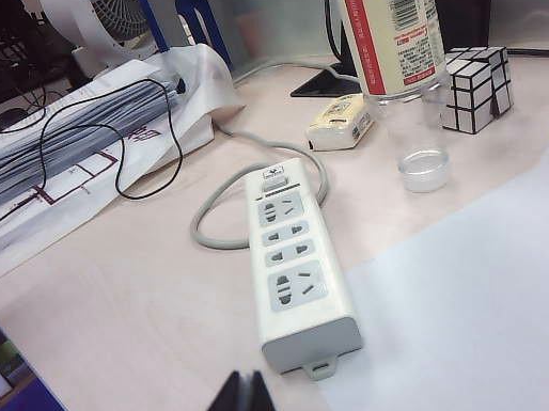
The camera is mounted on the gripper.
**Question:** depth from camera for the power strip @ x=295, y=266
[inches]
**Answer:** 12.2 in.

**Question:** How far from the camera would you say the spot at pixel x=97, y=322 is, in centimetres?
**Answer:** 40.1 cm.

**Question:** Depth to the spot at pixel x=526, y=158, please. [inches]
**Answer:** 15.0 in.

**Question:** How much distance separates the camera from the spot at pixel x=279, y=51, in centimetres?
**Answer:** 87.9 cm.

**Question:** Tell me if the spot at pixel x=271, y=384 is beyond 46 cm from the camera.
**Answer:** Nope.

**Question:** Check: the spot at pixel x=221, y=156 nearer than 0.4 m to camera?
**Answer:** Nope.

